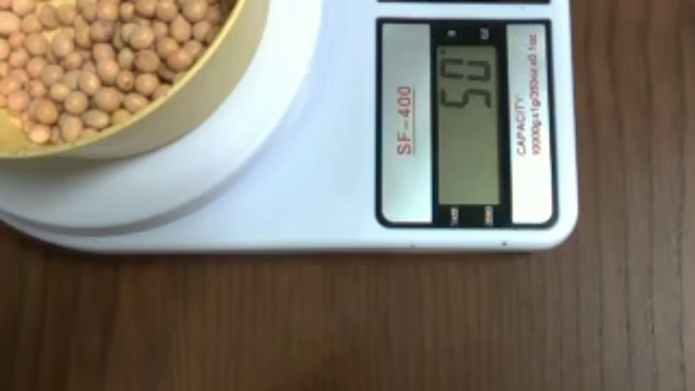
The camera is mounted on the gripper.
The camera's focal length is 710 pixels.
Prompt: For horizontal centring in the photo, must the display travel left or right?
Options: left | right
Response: left

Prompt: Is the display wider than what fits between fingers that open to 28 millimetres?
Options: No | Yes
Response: No

